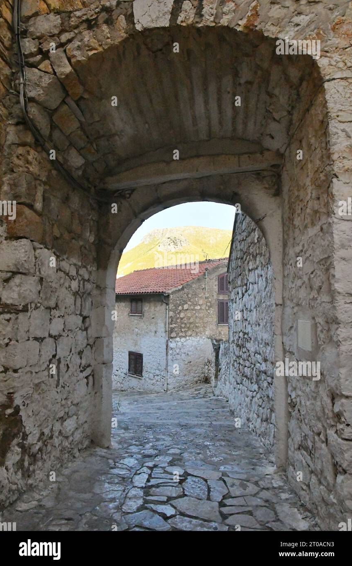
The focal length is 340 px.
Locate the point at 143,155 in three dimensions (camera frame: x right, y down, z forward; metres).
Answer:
(-0.30, -1.20, 3.24)

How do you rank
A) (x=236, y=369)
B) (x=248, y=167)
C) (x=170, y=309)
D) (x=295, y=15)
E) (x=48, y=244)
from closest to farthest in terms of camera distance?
(x=295, y=15) < (x=48, y=244) < (x=248, y=167) < (x=236, y=369) < (x=170, y=309)

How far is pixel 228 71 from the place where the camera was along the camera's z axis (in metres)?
2.32

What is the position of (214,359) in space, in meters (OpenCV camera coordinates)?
(1.30, 2.59, 11.70)

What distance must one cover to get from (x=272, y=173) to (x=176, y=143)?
92 cm

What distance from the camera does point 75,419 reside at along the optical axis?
10.0 ft

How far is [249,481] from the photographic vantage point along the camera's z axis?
2.74 m

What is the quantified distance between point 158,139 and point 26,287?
1.73 m

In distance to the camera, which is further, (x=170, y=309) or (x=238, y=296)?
(x=170, y=309)

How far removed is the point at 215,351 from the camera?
36.5ft

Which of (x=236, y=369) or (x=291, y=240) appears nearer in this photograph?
(x=291, y=240)

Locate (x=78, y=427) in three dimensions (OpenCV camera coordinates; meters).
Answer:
(-0.88, 1.30, 3.10)

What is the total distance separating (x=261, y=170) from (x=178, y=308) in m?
10.8

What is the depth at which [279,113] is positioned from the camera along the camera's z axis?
8.29ft

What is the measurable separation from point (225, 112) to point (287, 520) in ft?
9.46

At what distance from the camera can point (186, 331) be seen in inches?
539

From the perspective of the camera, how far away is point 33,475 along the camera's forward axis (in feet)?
7.75

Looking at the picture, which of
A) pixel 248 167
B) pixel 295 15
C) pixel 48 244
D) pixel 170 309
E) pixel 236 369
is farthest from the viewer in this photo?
pixel 170 309

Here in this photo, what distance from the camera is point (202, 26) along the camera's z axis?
2.05 m

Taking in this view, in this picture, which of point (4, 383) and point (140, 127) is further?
point (140, 127)

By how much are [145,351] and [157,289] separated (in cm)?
262

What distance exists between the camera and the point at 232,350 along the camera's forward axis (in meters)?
6.12

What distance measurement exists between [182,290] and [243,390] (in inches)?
354
